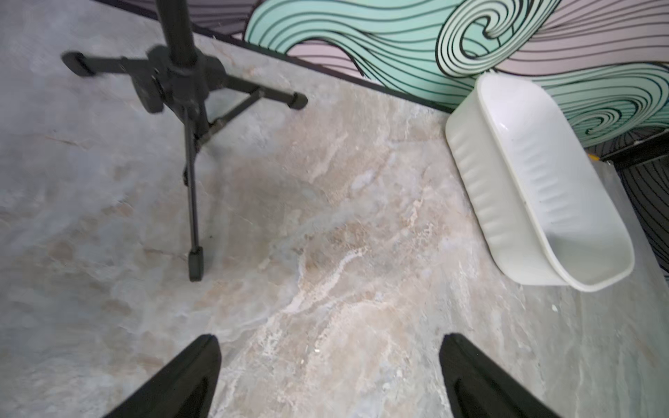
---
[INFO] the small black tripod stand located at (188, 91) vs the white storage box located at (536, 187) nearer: the small black tripod stand
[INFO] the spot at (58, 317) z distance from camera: 0.15 m
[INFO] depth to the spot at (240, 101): 0.24 m
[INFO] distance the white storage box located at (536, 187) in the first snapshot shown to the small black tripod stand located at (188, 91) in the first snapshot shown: 0.46 m
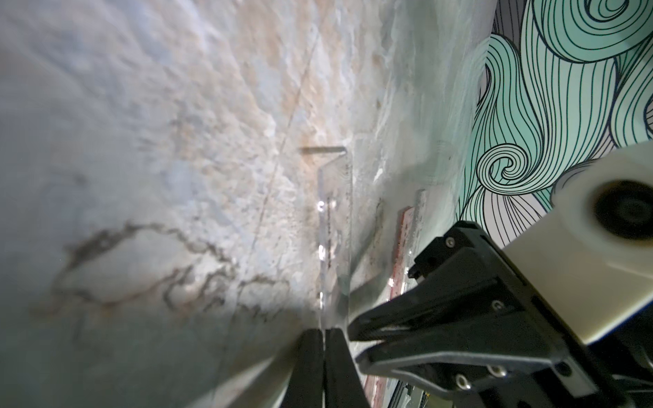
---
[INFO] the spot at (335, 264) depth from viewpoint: 0.10 m
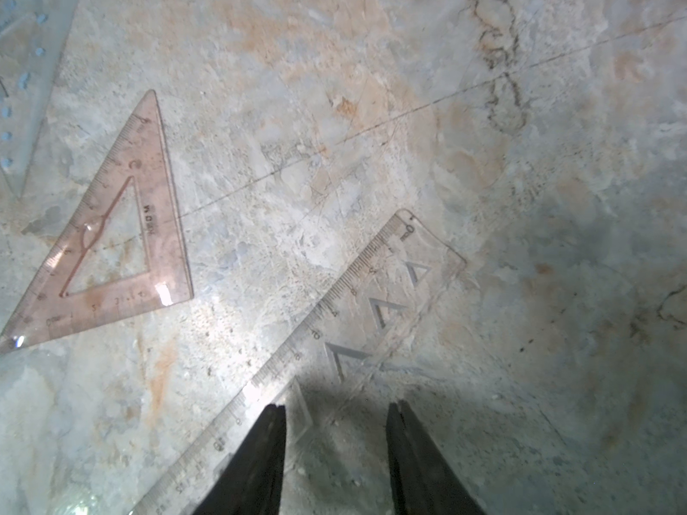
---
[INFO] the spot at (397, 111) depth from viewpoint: 0.12 m
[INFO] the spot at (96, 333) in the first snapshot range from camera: 0.15 m
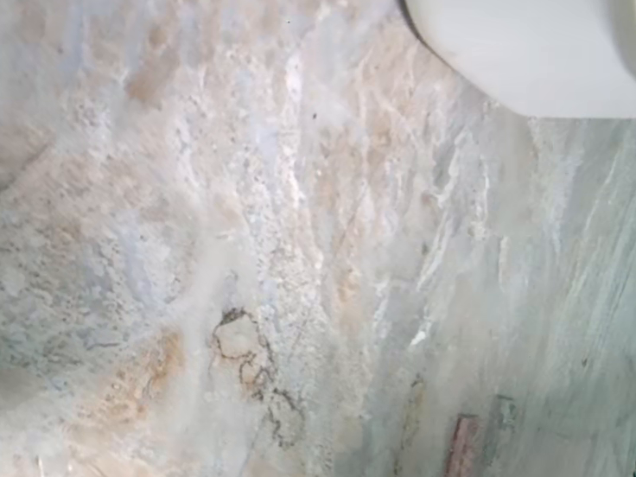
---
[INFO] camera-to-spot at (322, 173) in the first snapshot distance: 0.24 m
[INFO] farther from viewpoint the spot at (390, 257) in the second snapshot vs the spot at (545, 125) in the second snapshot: the spot at (545, 125) in the second snapshot
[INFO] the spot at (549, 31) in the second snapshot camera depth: 0.49 m
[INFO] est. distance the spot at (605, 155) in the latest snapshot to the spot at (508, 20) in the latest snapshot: 0.27 m
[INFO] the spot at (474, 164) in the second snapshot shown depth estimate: 0.62 m
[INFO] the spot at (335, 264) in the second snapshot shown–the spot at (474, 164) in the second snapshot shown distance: 0.65 m
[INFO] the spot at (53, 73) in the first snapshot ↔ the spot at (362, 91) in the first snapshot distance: 0.30 m
